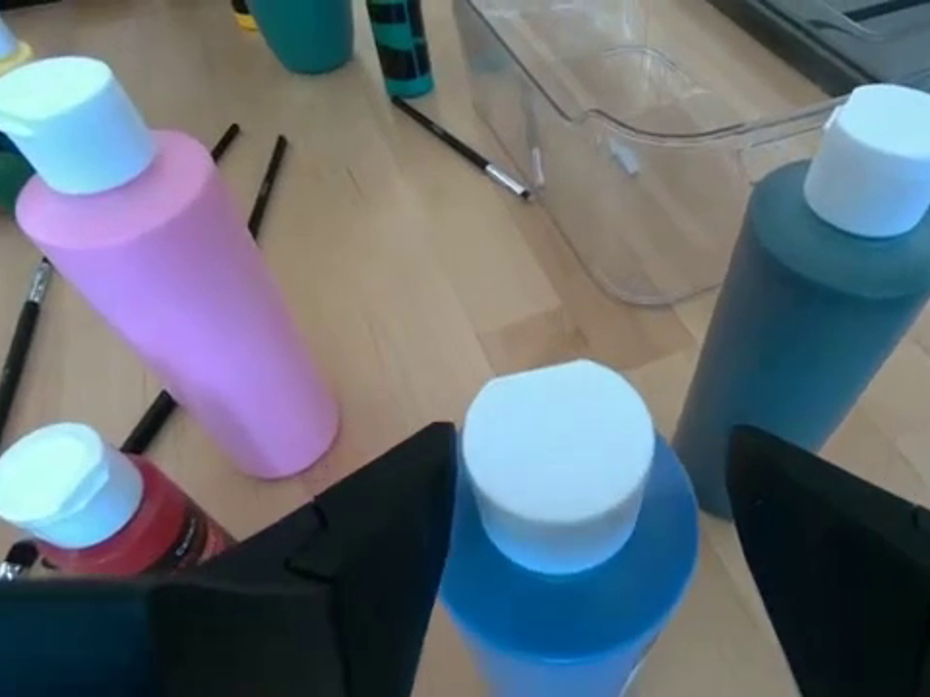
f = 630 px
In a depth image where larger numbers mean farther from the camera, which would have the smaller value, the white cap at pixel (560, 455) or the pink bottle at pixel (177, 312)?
The white cap.
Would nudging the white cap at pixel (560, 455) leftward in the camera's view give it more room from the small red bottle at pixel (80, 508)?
No.
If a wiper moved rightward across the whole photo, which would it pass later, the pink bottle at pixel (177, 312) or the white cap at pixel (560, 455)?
The white cap.
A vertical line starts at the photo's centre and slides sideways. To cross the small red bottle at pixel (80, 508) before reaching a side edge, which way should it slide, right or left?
Left.
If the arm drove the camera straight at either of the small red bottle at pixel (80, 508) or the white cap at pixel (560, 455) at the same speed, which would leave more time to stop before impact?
The small red bottle.
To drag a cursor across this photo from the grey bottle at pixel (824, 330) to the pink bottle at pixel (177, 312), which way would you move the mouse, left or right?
Left.
